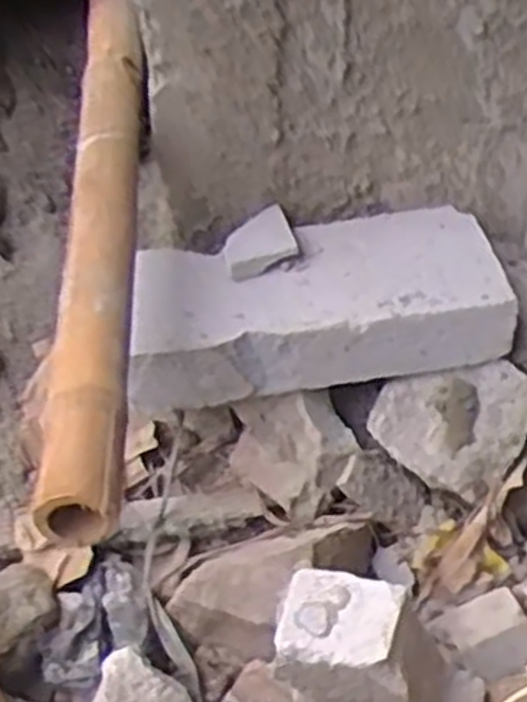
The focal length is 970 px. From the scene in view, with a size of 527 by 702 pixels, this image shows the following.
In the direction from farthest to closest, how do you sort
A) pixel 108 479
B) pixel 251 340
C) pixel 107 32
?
pixel 107 32, pixel 251 340, pixel 108 479

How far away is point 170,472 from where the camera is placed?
1.017 meters

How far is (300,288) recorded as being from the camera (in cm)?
96.3

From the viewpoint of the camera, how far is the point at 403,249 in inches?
38.70

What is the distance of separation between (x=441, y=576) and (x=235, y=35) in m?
0.528

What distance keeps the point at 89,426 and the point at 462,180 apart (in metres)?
0.540

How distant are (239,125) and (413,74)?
6.84 inches

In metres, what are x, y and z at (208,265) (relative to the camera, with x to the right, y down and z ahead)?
(-0.054, -0.084, 0.987)

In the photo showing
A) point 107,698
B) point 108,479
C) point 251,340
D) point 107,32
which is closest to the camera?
point 108,479

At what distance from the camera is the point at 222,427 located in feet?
3.315

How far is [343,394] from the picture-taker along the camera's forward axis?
3.306ft

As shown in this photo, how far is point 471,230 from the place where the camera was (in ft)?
3.301

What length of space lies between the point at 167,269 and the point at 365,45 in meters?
0.282

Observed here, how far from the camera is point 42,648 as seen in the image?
2.968 feet

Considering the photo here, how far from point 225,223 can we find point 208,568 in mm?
379

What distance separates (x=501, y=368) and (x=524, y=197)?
22.9 centimetres

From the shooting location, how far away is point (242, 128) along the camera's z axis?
0.967m

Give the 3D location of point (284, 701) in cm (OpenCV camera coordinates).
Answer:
(1.8, 31.8, 85.1)

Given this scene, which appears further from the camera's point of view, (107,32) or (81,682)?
(107,32)

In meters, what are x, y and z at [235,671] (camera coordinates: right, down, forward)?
(-0.027, 0.299, 0.882)

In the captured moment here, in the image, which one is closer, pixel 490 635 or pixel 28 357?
pixel 490 635

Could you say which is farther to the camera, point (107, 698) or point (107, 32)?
point (107, 32)

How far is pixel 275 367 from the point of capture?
93.4 centimetres
